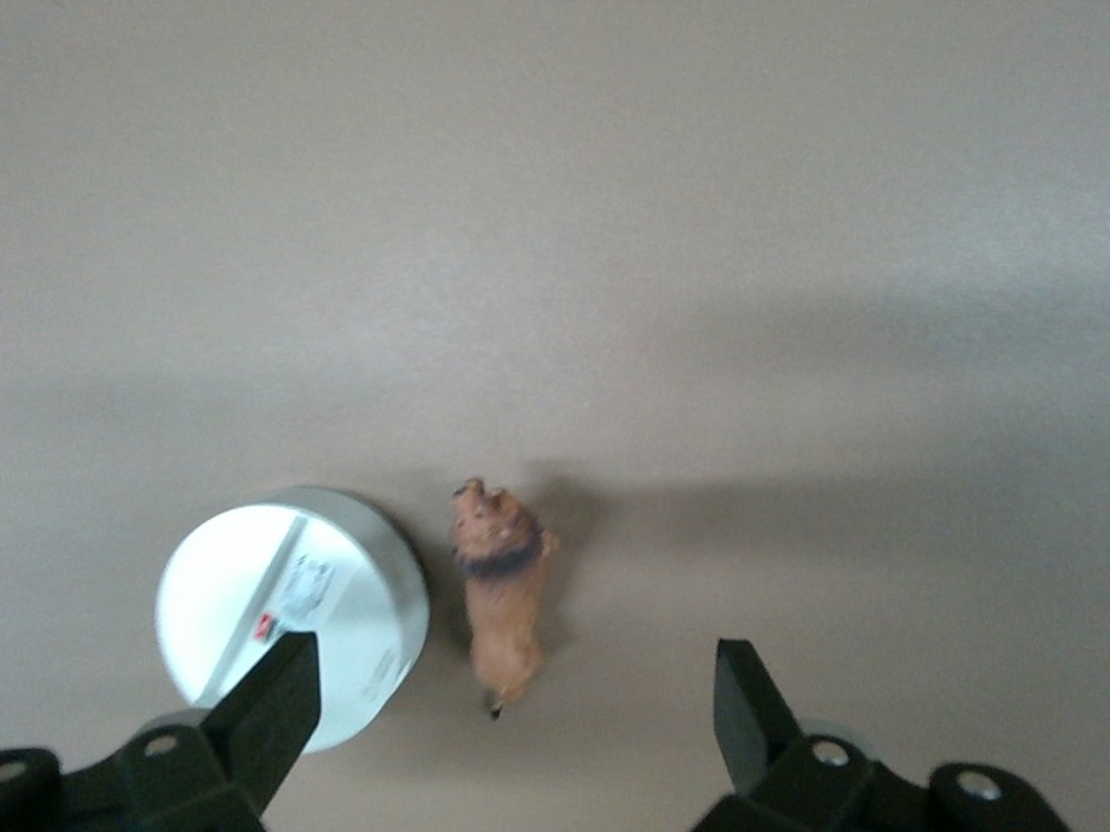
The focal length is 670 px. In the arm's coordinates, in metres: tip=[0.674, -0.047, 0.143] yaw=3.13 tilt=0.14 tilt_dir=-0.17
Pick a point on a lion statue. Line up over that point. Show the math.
Lion statue: at (498, 598)
Where the gripper would land: (583, 537)
Error right in the picture ≈ -0.024 m
Error up in the picture ≈ -0.008 m
Picture right, in the arm's axes = (cos(yaw), sin(yaw)) = (cos(3.13), sin(3.13)) = (-1.000, 0.012)
Picture up, in the arm's axes = (-sin(yaw), cos(yaw)) = (-0.012, -1.000)
Move = error right · picture right + error up · picture up = -0.024 · (-1.000, 0.012) + (-0.008) · (-0.012, -1.000) = (0.024, 0.008) m
Target = tip + move = (0.674, -0.047) + (0.024, 0.008) = (0.698, -0.039) m
Distance to move = √(0.024² + 0.008²) = 0.025 m
Lined up already (within 0.02 m)? 0.025 ≥ 0.02, so no
